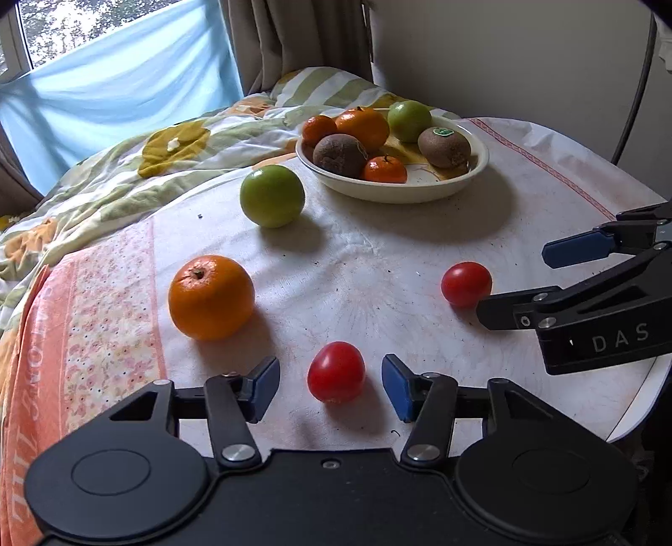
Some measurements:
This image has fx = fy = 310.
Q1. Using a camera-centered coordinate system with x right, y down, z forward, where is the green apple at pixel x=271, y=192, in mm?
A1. (-48, -80, 243)

